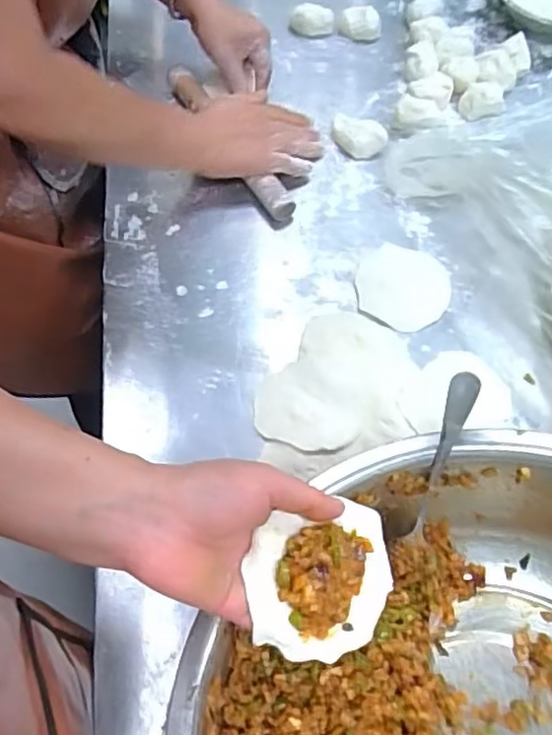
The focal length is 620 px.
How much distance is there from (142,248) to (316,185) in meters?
0.204

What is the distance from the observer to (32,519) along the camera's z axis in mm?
292

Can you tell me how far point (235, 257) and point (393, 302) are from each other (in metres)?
0.164

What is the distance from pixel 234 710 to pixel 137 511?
0.578 feet

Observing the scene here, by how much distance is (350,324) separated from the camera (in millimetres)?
603

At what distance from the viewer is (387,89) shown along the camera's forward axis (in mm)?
768

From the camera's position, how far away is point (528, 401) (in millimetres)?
585

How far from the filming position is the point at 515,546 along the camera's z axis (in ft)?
1.547

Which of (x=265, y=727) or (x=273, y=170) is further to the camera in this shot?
(x=273, y=170)

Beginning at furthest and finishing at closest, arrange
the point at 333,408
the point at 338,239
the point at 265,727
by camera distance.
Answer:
the point at 338,239 → the point at 333,408 → the point at 265,727

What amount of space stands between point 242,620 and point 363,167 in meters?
0.528

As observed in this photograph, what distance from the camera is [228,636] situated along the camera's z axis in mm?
402

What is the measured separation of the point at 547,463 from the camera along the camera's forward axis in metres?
0.420

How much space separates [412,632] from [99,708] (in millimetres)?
238

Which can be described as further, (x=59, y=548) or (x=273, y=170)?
(x=273, y=170)

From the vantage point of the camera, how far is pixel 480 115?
0.745 meters

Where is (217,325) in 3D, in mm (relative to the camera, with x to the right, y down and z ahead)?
(-59, -38, 600)

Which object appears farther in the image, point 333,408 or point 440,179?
point 440,179

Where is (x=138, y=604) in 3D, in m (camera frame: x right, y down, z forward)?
(-0.110, 0.188, 0.475)

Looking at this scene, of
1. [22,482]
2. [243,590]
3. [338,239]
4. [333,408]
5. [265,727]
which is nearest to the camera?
[22,482]

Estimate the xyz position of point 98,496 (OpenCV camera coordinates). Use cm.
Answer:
(-8.9, 6.5, 29.9)

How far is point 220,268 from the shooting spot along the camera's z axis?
2.061ft
